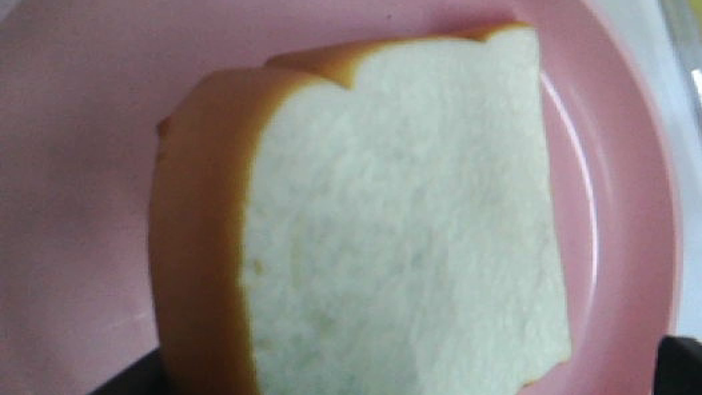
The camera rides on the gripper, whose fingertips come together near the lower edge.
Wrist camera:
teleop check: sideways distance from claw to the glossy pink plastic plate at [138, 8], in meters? left 0.067
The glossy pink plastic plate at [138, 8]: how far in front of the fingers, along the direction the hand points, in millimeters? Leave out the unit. 65
